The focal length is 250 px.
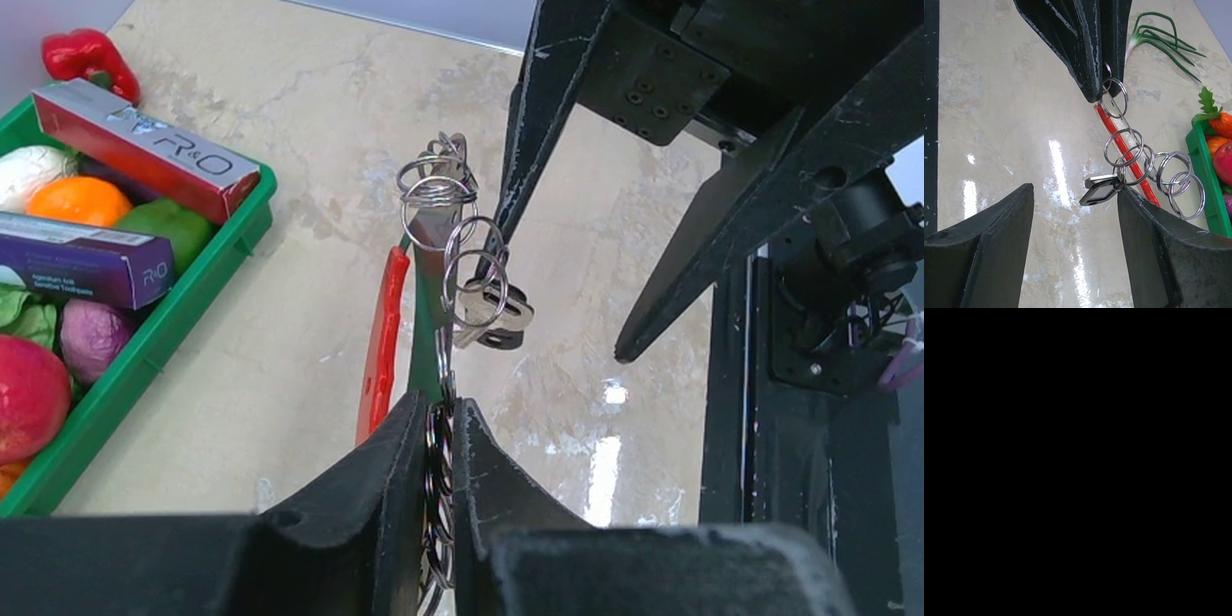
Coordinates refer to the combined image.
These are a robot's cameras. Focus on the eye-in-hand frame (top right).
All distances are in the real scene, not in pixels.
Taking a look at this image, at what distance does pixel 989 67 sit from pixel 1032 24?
1.432 ft

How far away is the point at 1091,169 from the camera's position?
46.6 cm

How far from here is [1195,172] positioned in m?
0.486

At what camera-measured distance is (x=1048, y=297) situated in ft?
1.197

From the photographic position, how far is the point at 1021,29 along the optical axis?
60.6 cm

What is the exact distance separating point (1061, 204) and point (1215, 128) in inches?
12.23

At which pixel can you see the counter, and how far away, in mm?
[1008, 115], 494 mm

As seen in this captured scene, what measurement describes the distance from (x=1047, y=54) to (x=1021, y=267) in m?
0.545

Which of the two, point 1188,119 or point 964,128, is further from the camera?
point 1188,119

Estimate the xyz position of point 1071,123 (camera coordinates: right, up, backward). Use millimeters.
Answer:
(-12, 61, -505)

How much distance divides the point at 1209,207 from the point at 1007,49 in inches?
20.78

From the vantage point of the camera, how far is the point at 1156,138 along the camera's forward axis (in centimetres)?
51.5

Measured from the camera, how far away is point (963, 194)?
0.416 meters

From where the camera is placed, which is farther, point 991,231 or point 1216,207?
point 1216,207

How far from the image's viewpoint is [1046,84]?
540 millimetres

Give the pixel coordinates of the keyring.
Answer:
[1124, 150]

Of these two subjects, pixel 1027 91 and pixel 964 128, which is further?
pixel 1027 91

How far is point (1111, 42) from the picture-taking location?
0.440 feet

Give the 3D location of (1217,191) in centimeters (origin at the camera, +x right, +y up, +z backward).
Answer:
(22.7, -6.1, -40.7)
